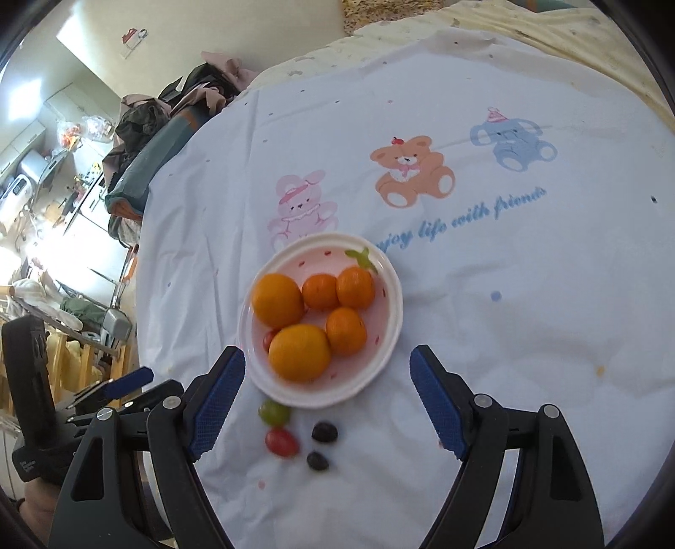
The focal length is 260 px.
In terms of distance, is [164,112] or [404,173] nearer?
[404,173]

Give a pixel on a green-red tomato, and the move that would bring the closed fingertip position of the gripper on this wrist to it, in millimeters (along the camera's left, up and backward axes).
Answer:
(273, 412), offset (56, -98, -110)

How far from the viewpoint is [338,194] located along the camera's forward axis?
352mm

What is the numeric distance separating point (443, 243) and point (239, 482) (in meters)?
0.355

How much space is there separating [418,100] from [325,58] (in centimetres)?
56.7

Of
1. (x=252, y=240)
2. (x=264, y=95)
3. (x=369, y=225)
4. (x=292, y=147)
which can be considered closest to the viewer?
(x=369, y=225)

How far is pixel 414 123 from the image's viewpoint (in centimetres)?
34.4

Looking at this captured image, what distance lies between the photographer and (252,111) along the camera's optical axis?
572mm

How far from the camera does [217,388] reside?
0.281ft

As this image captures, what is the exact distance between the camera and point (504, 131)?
262mm

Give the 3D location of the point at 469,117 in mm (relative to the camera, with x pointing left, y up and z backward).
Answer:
(-221, 254, -300)

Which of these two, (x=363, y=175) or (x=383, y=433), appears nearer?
(x=383, y=433)

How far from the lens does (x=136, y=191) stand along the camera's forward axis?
0.437 meters

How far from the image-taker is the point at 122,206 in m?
0.425

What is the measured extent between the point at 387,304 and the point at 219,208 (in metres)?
0.378

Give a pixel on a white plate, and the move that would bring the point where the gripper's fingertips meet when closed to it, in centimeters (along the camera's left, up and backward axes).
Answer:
(392,321), offset (-6.0, -0.1, -10.5)

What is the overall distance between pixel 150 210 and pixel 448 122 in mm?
597

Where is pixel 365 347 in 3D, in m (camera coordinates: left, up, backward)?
(-0.038, -0.066, -0.251)

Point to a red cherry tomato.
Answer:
(268, 339)

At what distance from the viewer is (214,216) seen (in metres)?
0.457
